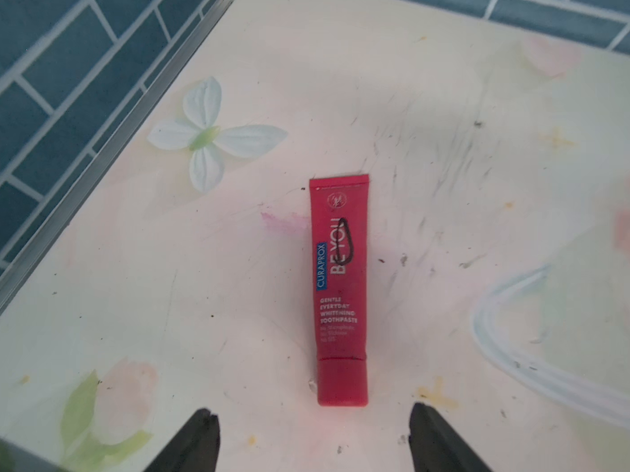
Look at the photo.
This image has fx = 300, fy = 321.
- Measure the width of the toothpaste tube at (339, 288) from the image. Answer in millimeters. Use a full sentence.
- To grasp the toothpaste tube at (339, 288), the gripper must open about 35 mm.
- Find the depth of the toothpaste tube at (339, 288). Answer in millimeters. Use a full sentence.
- The z-distance from the camera to the toothpaste tube at (339, 288) is 195 mm.
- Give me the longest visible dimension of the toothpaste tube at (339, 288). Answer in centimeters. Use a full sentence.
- Tip to tip, the toothpaste tube at (339, 288) measures about 14.8 cm.
